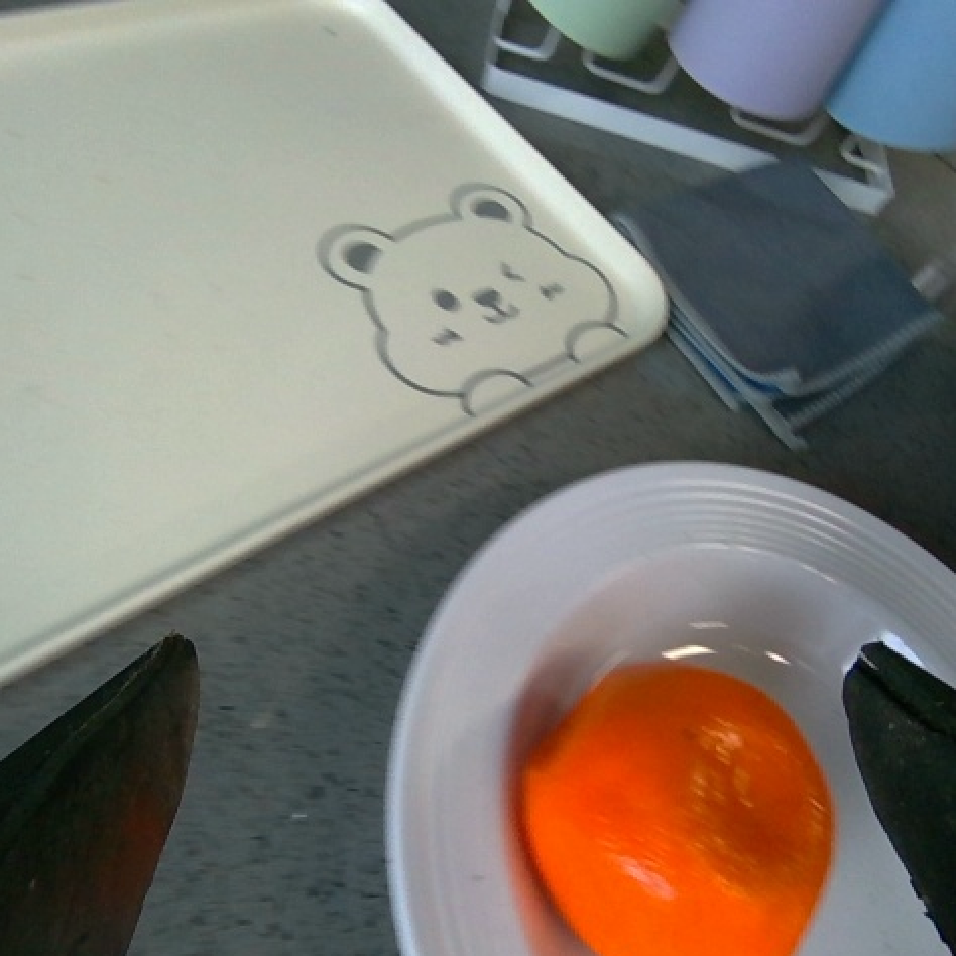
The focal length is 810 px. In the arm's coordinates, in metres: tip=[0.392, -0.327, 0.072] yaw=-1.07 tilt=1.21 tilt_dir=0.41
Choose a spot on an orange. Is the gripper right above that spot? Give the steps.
Orange: pixel (674, 797)
Going straight down, the gripper lands at: (344, 902)
Gap right in the picture ~ 0.061 m
Gap up in the picture ~ 0.011 m
Picture right, in the arm's axes = (cos(yaw), sin(yaw)) = (cos(-1.07), sin(-1.07)) = (0.480, -0.877)
Picture up, in the arm's axes = (-sin(yaw), cos(yaw)) = (0.877, 0.480)
Move = gap right * picture right + gap up * picture up = 0.061 * (0.480, -0.877) + 0.011 * (0.877, 0.480) = (0.039, -0.048) m
Goal = tip + move = (0.392, -0.327) + (0.039, -0.048) = (0.431, -0.375) m
Length of the move = sqrt(0.039**2 + (-0.048)**2) = 0.062 m
Lined up (within 0.02 m)? 0.062 >= 0.02, so no
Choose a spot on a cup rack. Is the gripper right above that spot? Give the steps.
Cup rack: pixel (638, 99)
Going straight down, the gripper lands at: (344, 902)
Gap right in the picture ~ 0.113 m
Gap up in the picture ~ 0.374 m
Picture right, in the arm's axes = (cos(yaw), sin(yaw)) = (cos(-1.07), sin(-1.07)) = (0.480, -0.877)
Picture up, in the arm's axes = (-sin(yaw), cos(yaw)) = (0.877, 0.480)
Move = gap right * picture right + gap up * picture up = 0.113 * (0.480, -0.877) + 0.374 * (0.877, 0.480) = (0.382, 0.080) m
Goal = tip + move = (0.392, -0.327) + (0.382, 0.080) = (0.774, -0.247) m
Length of the move = sqrt(0.382**2 + 0.080**2) = 0.390 m
Lined up (within 0.02 m)? 0.390 >= 0.02, so no
